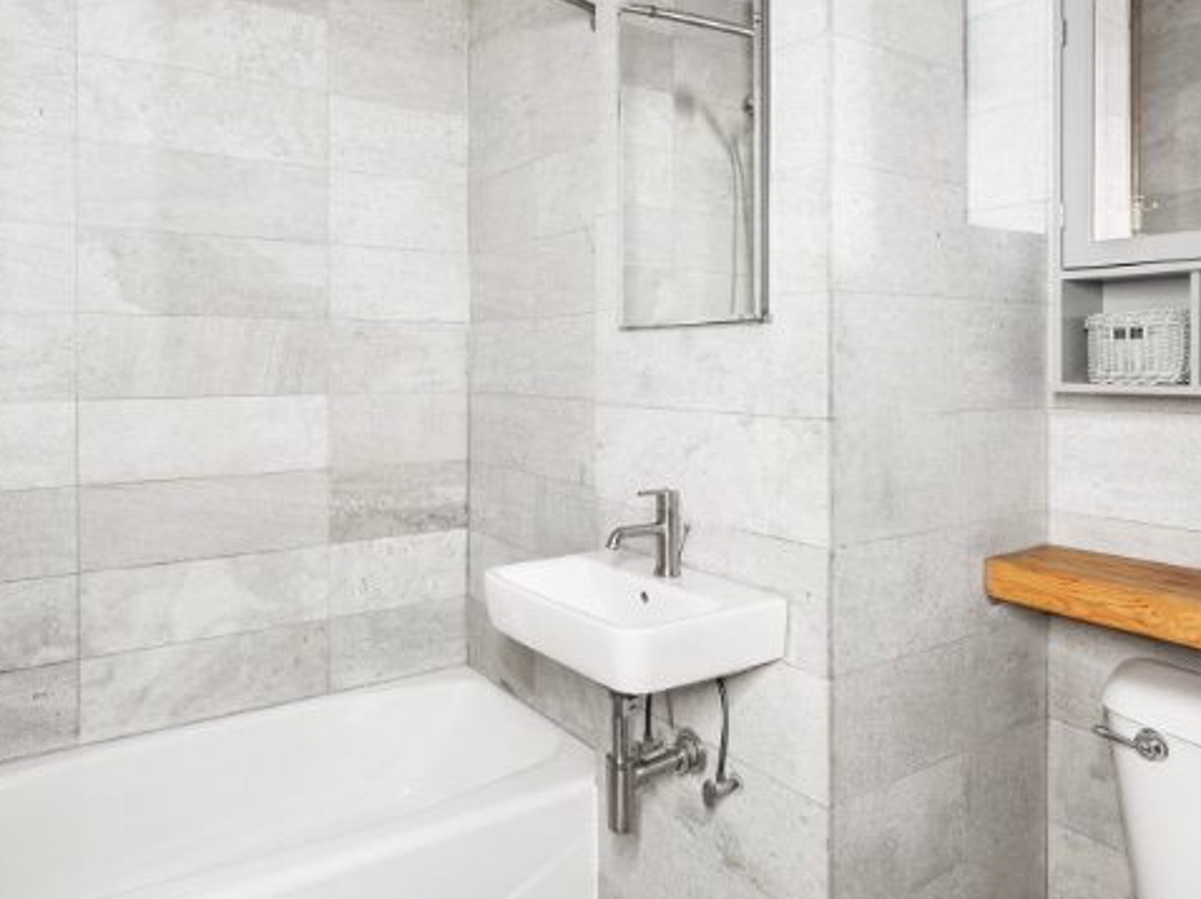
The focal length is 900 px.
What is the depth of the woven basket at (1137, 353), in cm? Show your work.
Edge pixels: (1086, 348), (1189, 348)
Actual size ≈ 17.7 cm
Size in the image = 1189 − 1086 = 103 px
Distance = focal length × actual size ÷ size in the image = 900 × 17.7 ÷ 103 = 154.7 cm
